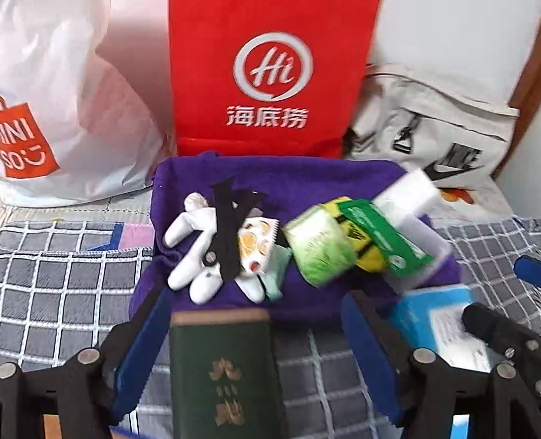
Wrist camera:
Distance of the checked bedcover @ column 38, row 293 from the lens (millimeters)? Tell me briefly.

The depth is 254 mm.

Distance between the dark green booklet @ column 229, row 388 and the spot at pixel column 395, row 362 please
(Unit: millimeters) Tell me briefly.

About 154 mm apart.

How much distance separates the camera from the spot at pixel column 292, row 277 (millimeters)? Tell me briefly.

I'd estimate 319 mm.

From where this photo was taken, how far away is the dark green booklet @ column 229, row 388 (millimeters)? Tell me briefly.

188 mm or so.

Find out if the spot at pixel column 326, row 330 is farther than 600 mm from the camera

No.

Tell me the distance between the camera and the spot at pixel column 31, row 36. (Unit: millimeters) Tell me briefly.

Maybe 158 mm.

